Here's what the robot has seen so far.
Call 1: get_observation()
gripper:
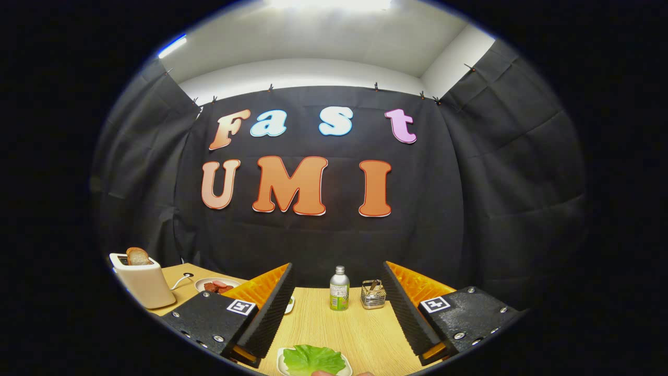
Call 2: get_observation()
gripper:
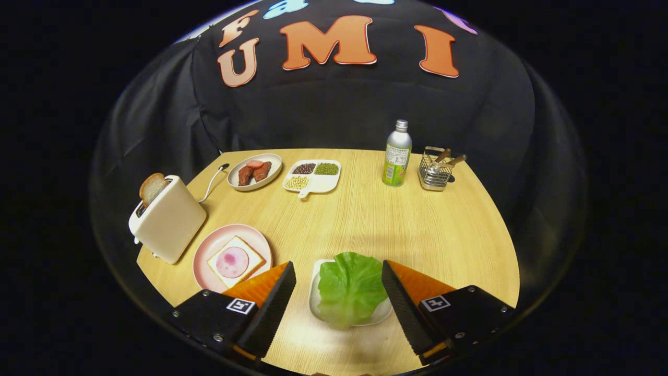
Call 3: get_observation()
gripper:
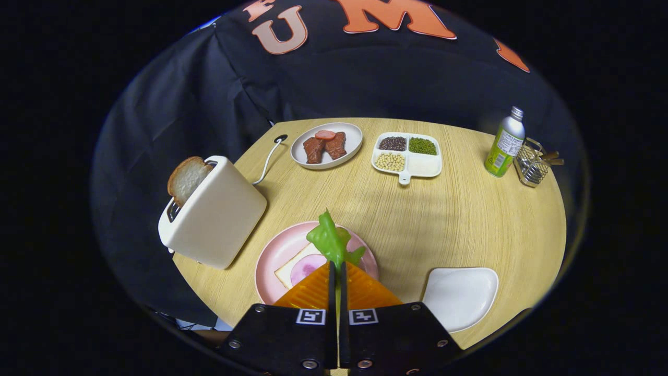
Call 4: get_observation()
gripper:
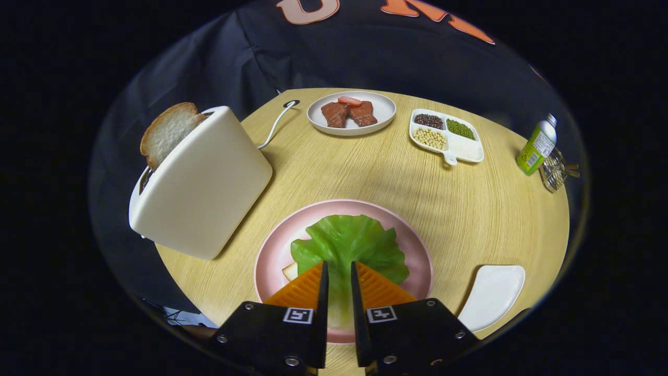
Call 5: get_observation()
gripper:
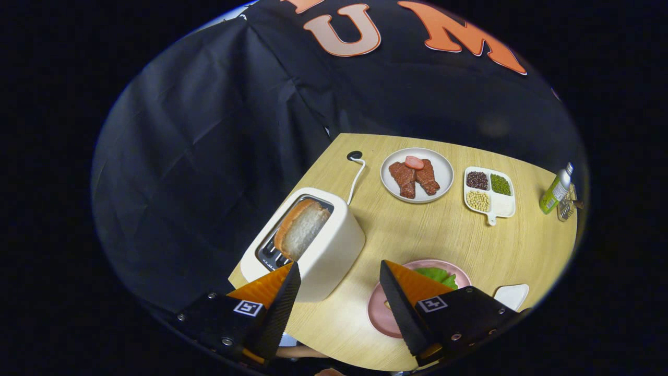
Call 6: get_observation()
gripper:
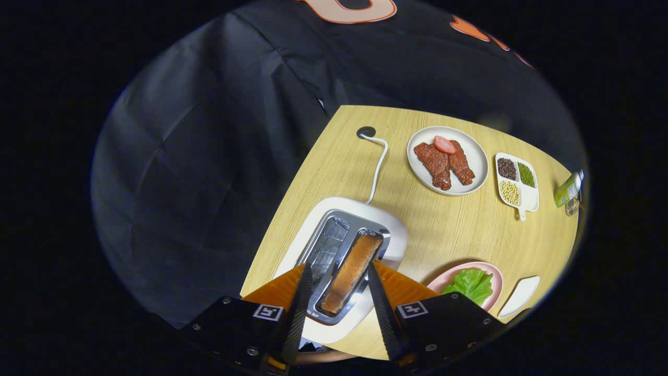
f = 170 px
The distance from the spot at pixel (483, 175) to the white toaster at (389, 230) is 31.8 centimetres.
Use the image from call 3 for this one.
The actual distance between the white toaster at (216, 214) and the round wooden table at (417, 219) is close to 35.7 centimetres.
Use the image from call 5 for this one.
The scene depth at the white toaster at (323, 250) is 21.9 centimetres.
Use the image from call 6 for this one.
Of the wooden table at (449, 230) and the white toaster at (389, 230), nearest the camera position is the white toaster.
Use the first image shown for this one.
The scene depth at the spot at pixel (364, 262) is 77.5 centimetres.
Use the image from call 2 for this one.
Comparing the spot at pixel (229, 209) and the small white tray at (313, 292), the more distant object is the spot at pixel (229, 209).
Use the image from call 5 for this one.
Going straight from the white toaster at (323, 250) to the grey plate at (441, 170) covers 41.2 centimetres.
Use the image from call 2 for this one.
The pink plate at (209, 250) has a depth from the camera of 29.3 centimetres.
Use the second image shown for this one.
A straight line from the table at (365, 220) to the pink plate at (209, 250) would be 38.0 centimetres long.
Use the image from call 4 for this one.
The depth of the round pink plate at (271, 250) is 19.6 centimetres.
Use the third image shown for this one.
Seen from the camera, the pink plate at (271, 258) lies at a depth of 27.3 centimetres.
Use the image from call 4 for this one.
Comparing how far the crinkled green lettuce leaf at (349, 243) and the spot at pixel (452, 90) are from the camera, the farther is the spot at pixel (452, 90).
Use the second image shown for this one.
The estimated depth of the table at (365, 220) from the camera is 37.3 centimetres.
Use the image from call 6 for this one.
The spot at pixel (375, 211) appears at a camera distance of 18.3 centimetres.
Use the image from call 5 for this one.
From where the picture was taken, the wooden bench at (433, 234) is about 33.6 centimetres away.
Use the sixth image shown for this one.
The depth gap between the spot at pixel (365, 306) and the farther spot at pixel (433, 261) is 13.9 centimetres.
